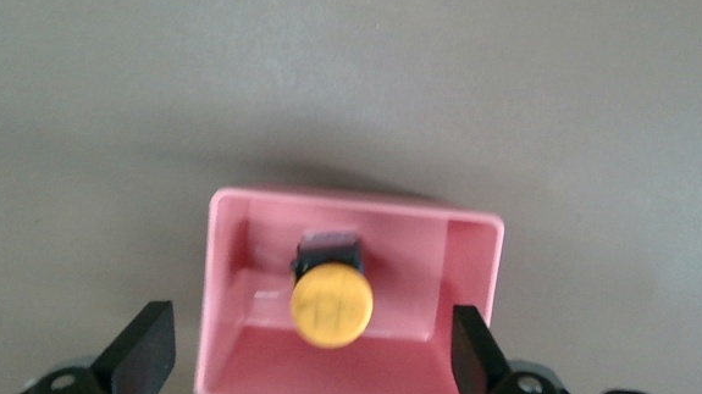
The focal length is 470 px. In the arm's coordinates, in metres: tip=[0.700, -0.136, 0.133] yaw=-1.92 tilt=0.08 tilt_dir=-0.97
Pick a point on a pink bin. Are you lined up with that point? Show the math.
Pink bin: at (431, 255)
Going straight down, the gripper lands at: (318, 263)
Error right in the image ≈ 0.072 m
Error up in the image ≈ -0.020 m
Image right, in the arm's axes = (cos(yaw), sin(yaw)) = (cos(-1.92), sin(-1.92)) = (-0.342, -0.940)
Image up, in the arm's axes = (-sin(yaw), cos(yaw)) = (0.940, -0.342)
Move = error right * image right + error up * image up = 0.072 * (-0.342, -0.940) + (-0.020) * (0.940, -0.342) = (-0.043, -0.061) m
Goal = tip + move = (0.700, -0.136) + (-0.043, -0.061) = (0.657, -0.197) m
Length of the move = sqrt((-0.043)^2 + (-0.061)^2) = 0.075 m
Lined up (within 0.02 m)? 0.075 >= 0.02, so no
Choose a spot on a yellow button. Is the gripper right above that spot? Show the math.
Yellow button: at (333, 294)
Going straight down, the gripper lands at: (318, 263)
Error right in the image ≈ 0.007 m
Error up in the image ≈ -0.013 m
Image right, in the arm's axes = (cos(yaw), sin(yaw)) = (cos(-1.92), sin(-1.92)) = (-0.342, -0.940)
Image up, in the arm's axes = (-sin(yaw), cos(yaw)) = (0.940, -0.342)
Move = error right * image right + error up * image up = 0.007 * (-0.342, -0.940) + (-0.013) * (0.940, -0.342) = (-0.015, -0.002) m
Goal = tip + move = (0.700, -0.136) + (-0.015, -0.002) = (0.685, -0.138) m
Length of the move = sqrt((-0.015)^2 + (-0.002)^2) = 0.015 m
Lined up (within 0.02 m)? 0.015 < 0.02, so yes
